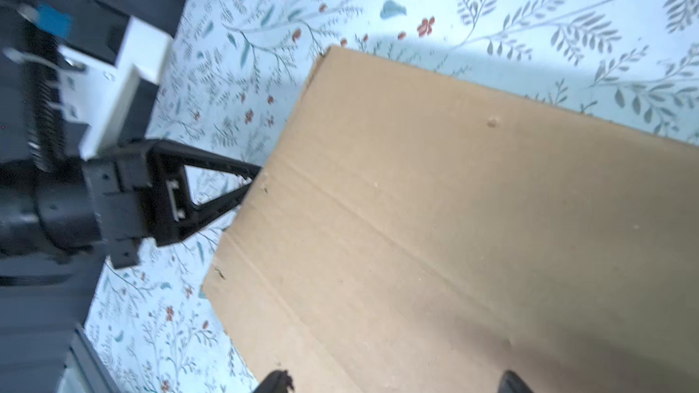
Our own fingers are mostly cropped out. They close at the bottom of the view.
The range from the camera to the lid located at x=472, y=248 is 15.9 cm.
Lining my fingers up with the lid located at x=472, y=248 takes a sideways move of 4.1 cm to the right.
